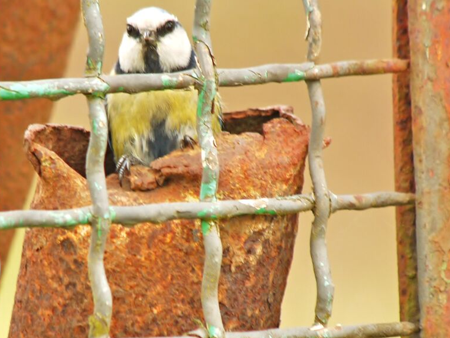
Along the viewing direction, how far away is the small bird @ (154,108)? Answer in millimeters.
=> Approximately 672 mm.
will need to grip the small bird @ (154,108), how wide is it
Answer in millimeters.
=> Approximately 48 mm.
